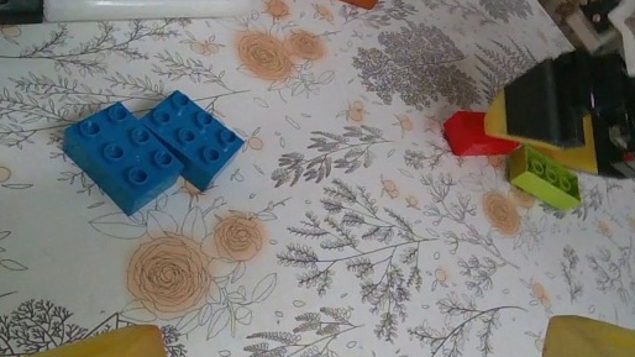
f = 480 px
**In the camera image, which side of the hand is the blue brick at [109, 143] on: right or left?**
left

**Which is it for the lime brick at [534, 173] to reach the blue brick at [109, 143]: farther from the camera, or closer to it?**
closer

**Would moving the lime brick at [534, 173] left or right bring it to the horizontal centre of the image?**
left

